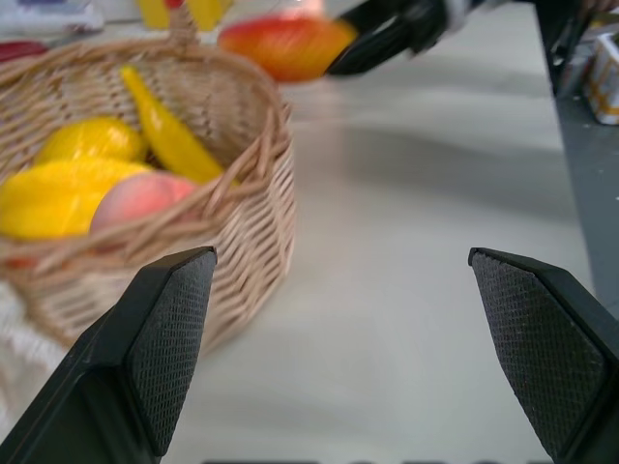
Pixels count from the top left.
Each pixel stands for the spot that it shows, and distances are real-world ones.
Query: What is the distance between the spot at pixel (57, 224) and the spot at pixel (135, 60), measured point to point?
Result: About 12.9 cm
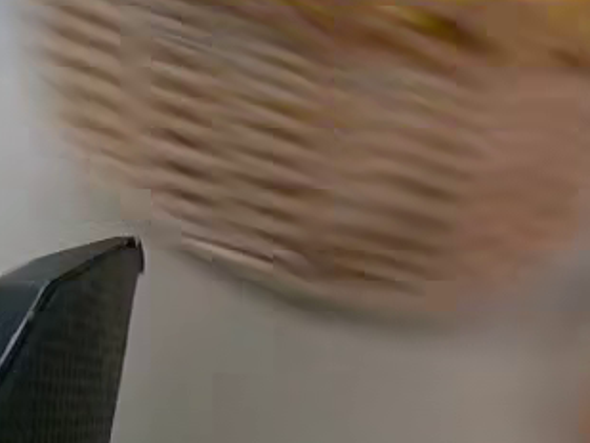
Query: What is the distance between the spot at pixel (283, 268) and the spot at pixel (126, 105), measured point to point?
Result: About 5.4 cm
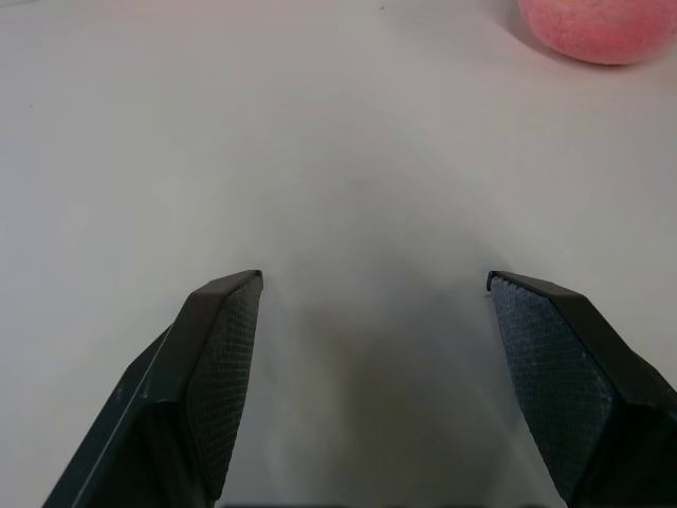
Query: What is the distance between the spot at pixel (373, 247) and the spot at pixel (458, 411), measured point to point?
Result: About 4.8 cm
